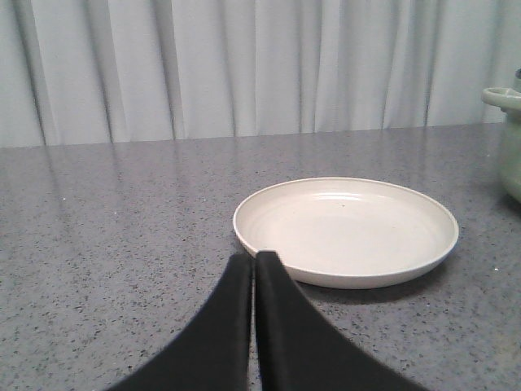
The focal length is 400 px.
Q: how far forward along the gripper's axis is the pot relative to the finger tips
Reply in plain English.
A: 256 millimeters in the pointing direction.
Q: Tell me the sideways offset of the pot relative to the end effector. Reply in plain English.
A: From here, 230 millimeters right.
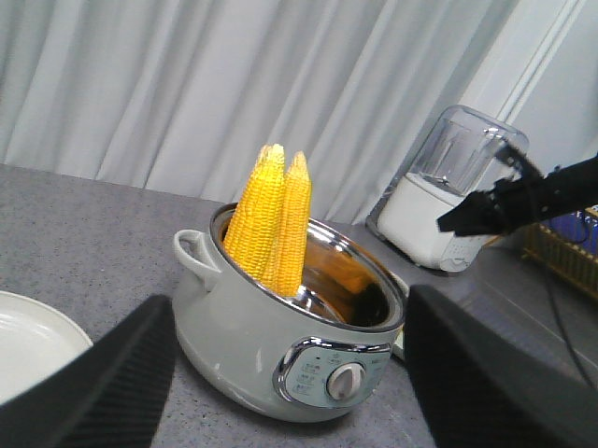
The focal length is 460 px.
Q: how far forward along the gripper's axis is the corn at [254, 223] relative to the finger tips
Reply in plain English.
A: 325 millimeters in the pointing direction.
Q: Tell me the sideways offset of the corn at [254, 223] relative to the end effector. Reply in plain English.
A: From here, 27 millimeters left.
